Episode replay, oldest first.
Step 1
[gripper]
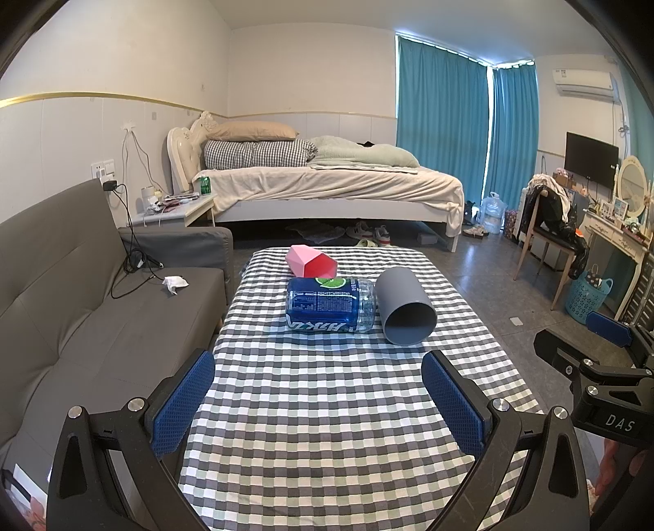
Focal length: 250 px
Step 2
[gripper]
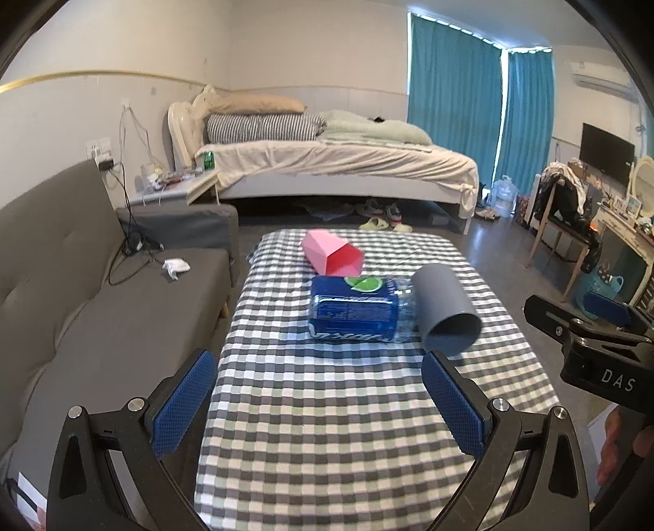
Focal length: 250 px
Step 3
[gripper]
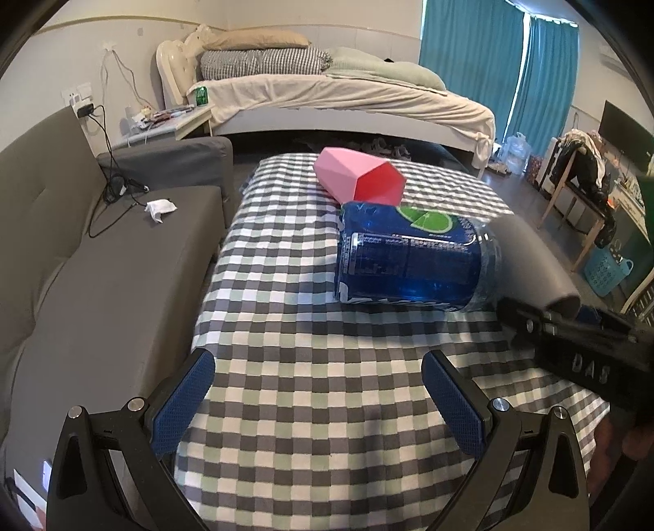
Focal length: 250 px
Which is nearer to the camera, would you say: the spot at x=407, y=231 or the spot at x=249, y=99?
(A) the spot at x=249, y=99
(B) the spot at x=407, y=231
B
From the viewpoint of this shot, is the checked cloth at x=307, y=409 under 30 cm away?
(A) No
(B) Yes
B
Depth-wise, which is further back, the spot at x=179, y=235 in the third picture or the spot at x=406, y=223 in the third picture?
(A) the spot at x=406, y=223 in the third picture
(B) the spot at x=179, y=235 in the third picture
B
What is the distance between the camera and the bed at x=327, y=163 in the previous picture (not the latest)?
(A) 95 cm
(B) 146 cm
B
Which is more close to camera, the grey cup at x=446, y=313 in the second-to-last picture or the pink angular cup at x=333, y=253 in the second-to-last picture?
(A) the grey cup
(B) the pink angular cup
A
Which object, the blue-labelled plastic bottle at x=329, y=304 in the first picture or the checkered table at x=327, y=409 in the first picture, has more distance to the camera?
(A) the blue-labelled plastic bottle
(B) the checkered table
A
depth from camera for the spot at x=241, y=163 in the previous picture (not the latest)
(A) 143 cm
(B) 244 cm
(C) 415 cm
A
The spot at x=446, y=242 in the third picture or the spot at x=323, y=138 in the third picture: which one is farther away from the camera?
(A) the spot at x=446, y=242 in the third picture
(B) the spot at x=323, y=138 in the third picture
B
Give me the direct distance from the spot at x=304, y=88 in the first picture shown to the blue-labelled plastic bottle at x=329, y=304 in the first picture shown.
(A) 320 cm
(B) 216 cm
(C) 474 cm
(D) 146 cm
A
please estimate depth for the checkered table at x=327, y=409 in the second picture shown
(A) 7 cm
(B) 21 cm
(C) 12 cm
B
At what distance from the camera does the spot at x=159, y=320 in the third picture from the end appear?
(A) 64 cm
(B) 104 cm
A
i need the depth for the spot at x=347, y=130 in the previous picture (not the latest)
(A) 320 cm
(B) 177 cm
B
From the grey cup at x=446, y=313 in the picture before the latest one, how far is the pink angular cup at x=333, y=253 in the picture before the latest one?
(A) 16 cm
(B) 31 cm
A
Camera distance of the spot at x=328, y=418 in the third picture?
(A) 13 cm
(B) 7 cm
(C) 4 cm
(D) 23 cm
A
